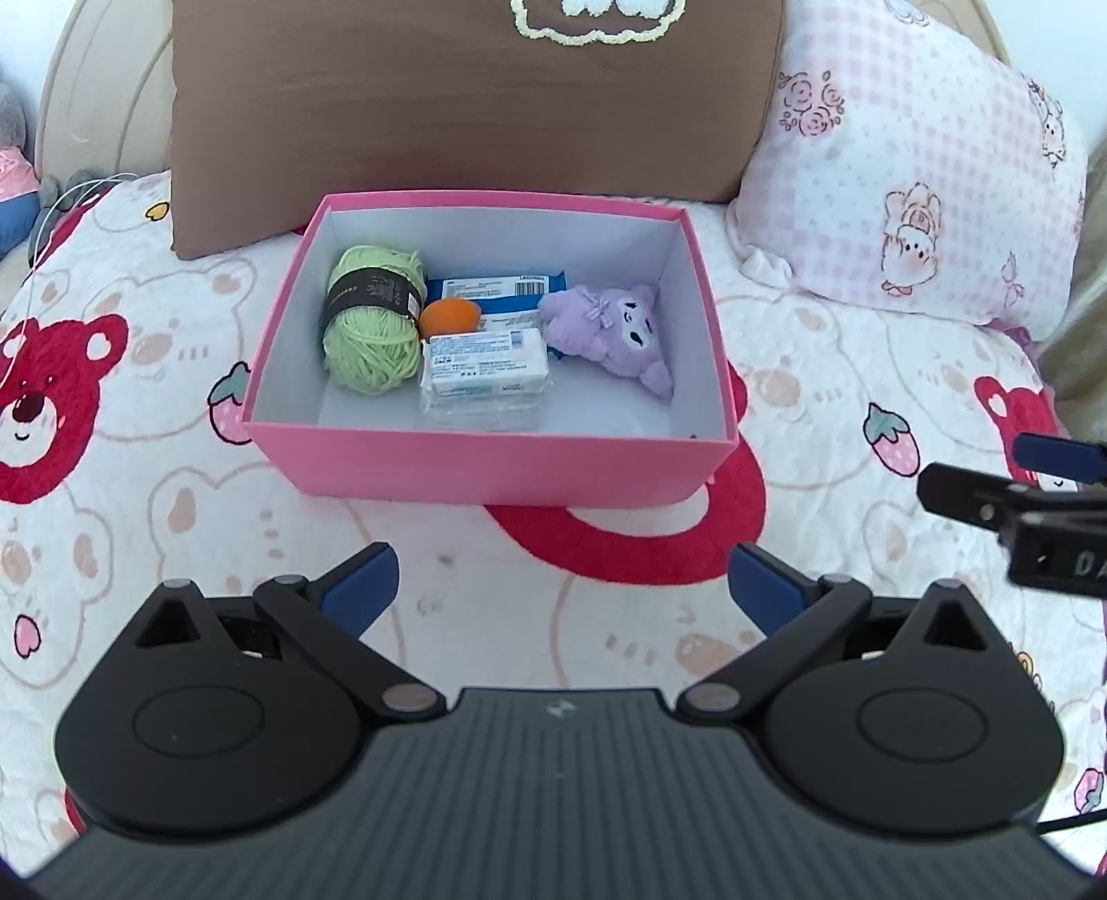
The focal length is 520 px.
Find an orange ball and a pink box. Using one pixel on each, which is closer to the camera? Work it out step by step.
Orange ball: at (451, 313), depth ≈ 37.6 cm
Pink box: at (609, 445), depth ≈ 27.5 cm
Depths: 27.5 < 37.6
Closer to the camera: pink box
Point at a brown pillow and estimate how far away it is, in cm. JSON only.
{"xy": [302, 101], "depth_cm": 35.5}
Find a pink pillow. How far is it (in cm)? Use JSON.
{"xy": [917, 176], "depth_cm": 41.6}
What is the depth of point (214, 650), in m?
0.061
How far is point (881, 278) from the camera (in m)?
0.472
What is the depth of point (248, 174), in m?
0.384
